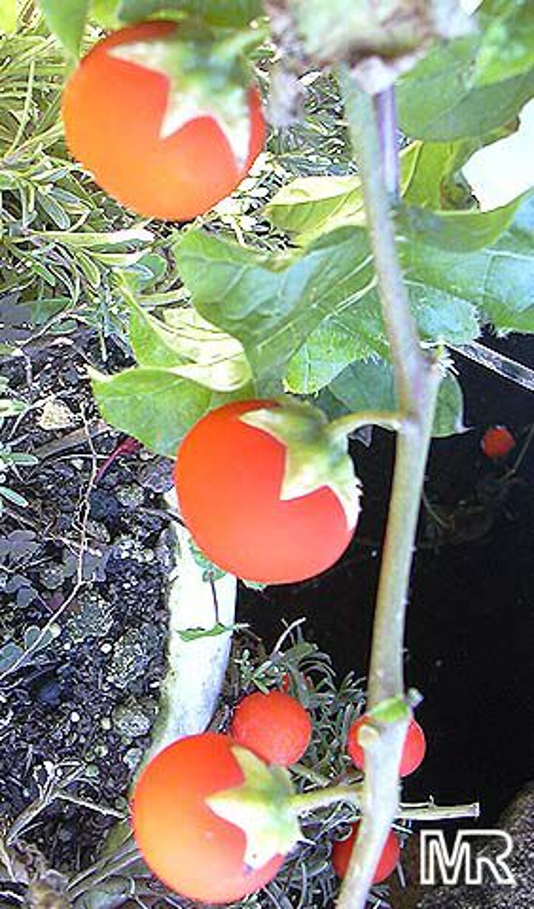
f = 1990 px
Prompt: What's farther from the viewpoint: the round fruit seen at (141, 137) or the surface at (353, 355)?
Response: the surface at (353, 355)

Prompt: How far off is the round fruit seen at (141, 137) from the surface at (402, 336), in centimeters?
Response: 2.8 centimeters

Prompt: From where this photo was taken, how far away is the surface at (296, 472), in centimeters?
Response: 17.6 centimeters

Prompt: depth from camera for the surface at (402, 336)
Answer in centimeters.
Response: 17.2 centimeters

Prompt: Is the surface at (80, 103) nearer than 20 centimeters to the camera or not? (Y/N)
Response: Y

